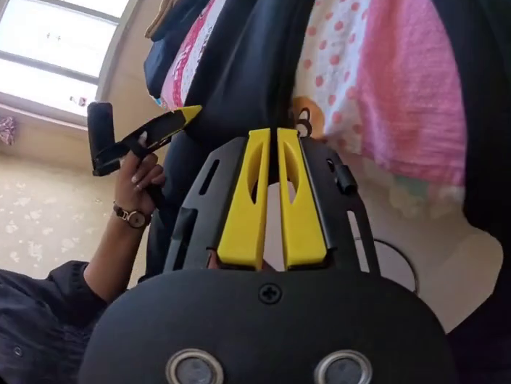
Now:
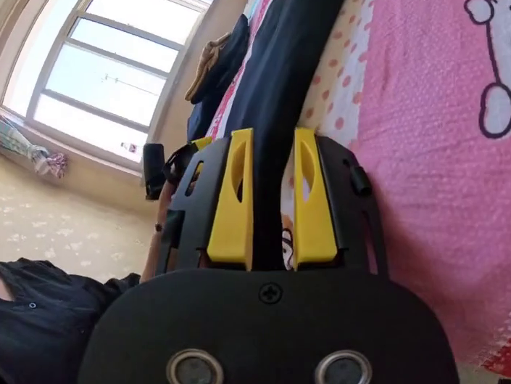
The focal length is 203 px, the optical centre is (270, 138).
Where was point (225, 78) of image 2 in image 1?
[191, 13]
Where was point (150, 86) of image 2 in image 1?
[100, 33]
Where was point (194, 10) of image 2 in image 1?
out of view
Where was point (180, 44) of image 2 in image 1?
out of view
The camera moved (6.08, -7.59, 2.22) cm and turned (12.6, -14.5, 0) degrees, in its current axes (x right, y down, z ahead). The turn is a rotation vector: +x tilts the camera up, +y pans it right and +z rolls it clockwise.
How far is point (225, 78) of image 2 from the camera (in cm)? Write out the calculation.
In image 1: (191, 13)
Lens distortion: too large to triangulate
Depth ~ 73.2 cm
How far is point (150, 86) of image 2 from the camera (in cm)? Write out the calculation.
In image 1: (100, 33)
Lens distortion: too large to triangulate
Depth ~ 178.9 cm
